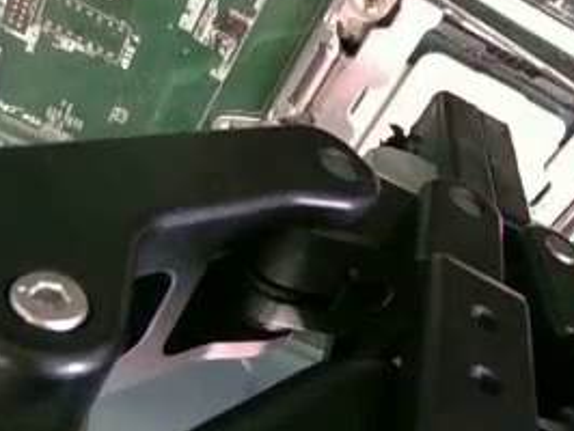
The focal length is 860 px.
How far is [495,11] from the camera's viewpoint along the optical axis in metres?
0.180

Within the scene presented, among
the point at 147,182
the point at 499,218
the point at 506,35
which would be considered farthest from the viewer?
the point at 506,35

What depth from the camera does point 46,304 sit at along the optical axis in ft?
0.245

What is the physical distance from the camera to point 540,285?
0.362 ft

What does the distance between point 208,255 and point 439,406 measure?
3.5cm

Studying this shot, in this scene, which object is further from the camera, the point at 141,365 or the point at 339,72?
the point at 339,72

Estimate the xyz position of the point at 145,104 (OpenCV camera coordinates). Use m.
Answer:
(-0.034, -0.027, 0.214)

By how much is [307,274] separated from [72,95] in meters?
0.126

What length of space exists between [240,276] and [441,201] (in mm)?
29

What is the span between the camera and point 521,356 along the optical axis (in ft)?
0.285

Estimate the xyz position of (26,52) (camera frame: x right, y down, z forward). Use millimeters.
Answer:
(-61, -39, 211)

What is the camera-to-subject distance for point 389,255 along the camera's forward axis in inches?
4.33

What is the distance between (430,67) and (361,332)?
93mm

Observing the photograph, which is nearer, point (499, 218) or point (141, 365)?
point (141, 365)

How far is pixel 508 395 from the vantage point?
0.263 ft

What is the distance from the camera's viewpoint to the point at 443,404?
0.075 meters

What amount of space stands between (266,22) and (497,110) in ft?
0.183

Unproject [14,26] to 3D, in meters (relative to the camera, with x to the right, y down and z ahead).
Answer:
(-0.063, -0.044, 0.208)

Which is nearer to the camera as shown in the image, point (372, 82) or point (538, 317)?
point (538, 317)

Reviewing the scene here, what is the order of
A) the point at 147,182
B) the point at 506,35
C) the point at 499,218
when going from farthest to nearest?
the point at 506,35 → the point at 499,218 → the point at 147,182

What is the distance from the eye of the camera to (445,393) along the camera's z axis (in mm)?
77

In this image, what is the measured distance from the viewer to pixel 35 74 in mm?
215
